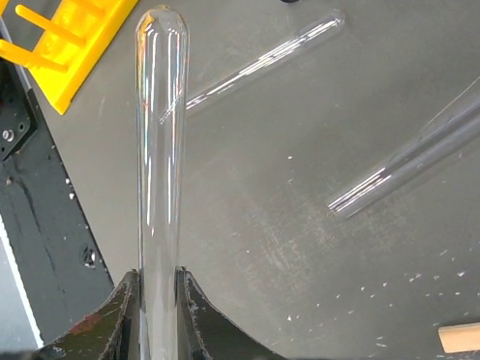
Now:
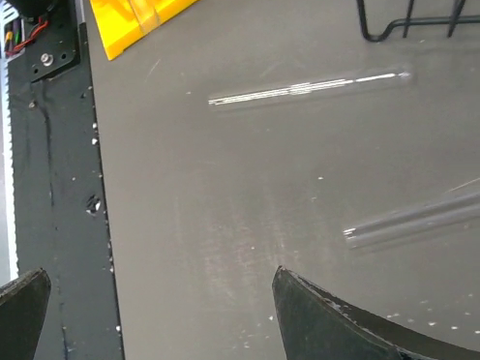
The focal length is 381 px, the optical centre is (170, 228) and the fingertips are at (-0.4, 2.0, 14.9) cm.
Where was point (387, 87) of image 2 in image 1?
[325, 40]
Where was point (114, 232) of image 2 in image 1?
[115, 277]
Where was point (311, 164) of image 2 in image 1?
[276, 146]
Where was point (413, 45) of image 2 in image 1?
out of view
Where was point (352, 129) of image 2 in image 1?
[305, 95]
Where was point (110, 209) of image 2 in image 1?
[105, 256]
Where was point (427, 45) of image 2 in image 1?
out of view
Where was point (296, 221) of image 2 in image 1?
[281, 209]
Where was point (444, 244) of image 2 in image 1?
[442, 182]
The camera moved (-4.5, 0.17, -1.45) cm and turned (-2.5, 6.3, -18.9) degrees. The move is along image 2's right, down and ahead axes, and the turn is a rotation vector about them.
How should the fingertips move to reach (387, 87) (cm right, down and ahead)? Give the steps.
In image 1: (325, 40)
Lens distortion: small
Without the rotation = (325, 40) rotated by (2.5, -6.3, 18.9) degrees = (334, 81)
Parallax in x = 334 - 387 = -53 px
Pixels from centre = 334 - 170 = 164 px
Depth = (focal length × move right - pixels from centre × move ahead) / parallax = (381 × (-4.5) - 164 × (-1.45)) / (-53) = (-1714.5 - (-237.8)) / (-53) = -1476.7 / (-53) = 27.9 cm
Right of the camera ≈ 16.1 cm
Down from the camera ≈ -10.5 cm
Offset = (right, down, depth) - fingertips = (16.1, -10.5, 27.9) - (-0.4, 2.0, 14.9) = (16.5, -12.5, 13.0) cm
Between the fingers? no
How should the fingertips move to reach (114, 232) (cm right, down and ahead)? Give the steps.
In image 1: (115, 277)
Lens distortion: small
Without the rotation = (115, 277) rotated by (2.5, -6.3, 18.9) degrees = (62, 234)
Parallax in x = 62 - 114 = -52 px
Pixels from centre = 62 - 170 = -108 px
Depth = (focal length × move right - pixels from centre × move ahead) / parallax = (381 × (-4.5) - (-108) × (-1.45)) / (-52) = (-1714.5 - 156.6) / (-52) = -1871.1 / (-52) = 36.0 cm
Right of the camera = (x - centre x) × depth / focal length = (114 - 170) × 36.0 / 381 = -5.3 cm
Down from the camera = (y - centre y) × depth / focal length = (232 - 228) × 36.0 / 381 = 0.4 cm
Offset = (right, down, depth) - fingertips = (-5.3, 0.4, 36.0) - (-0.4, 2.0, 14.9) = (-4.9, -1.6, 21.1) cm
Between the fingers? no
